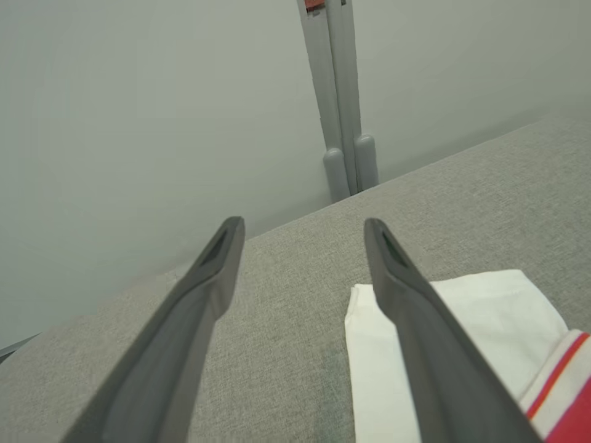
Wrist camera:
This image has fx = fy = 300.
<question>Guess how far the point at (53, 136) is from the lens. Answer in a sentence.</question>
<answer>Relative to the camera, the point at (53, 136) sits at a depth of 41.4cm.</answer>
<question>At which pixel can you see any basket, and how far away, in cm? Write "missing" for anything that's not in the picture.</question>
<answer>missing</answer>
